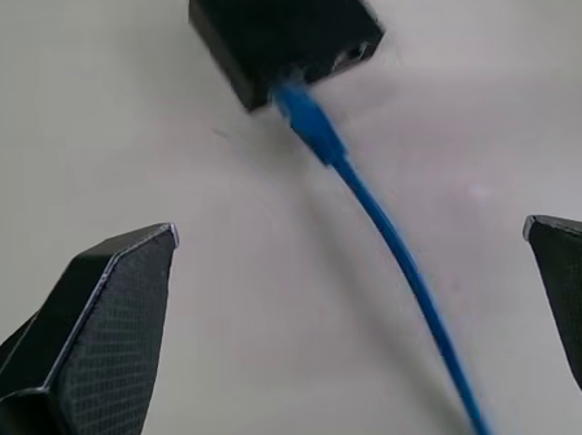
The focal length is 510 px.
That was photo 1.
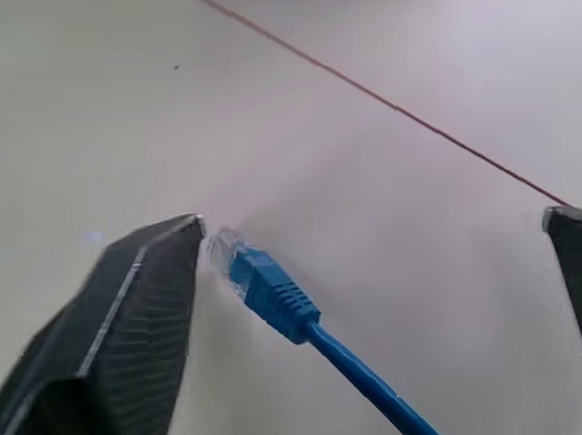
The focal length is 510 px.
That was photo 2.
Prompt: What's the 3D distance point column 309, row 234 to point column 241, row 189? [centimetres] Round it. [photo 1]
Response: 3 cm

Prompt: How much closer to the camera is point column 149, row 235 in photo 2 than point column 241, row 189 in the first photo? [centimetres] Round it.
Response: 10 cm

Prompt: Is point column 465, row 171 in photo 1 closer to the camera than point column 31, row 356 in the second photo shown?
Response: nope

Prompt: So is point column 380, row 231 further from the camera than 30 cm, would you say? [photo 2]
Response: nope

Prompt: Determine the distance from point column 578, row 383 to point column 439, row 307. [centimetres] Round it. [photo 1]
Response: 9 cm

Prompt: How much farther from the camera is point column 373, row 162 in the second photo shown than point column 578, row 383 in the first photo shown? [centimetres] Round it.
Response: 7 cm

